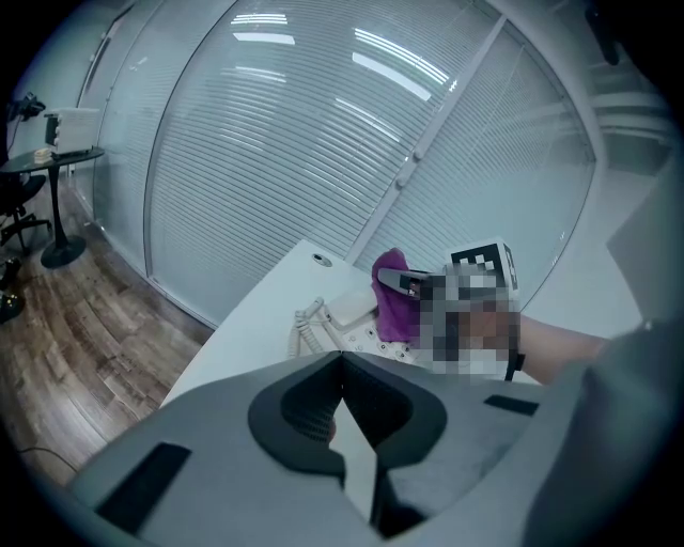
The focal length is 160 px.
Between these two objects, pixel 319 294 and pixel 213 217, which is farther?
pixel 213 217

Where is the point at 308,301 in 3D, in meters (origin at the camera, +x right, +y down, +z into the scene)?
(-0.068, 0.054, 0.297)

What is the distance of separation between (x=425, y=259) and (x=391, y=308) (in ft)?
1.427

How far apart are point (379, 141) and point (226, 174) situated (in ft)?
1.817

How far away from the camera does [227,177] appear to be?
18.40 inches

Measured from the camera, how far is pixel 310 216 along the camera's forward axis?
534mm

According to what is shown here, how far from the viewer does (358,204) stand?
1.686ft

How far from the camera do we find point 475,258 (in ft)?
0.485

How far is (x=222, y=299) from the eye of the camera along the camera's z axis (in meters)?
0.694

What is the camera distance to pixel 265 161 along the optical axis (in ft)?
1.480

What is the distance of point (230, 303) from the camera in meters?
0.704

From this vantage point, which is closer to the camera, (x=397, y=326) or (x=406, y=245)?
(x=397, y=326)

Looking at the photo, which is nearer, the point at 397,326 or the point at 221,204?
the point at 397,326

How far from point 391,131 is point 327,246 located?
446 mm

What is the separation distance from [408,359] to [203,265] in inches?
34.45

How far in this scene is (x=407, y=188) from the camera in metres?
0.490

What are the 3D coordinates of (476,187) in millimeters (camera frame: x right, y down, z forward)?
(495, -324, 465)
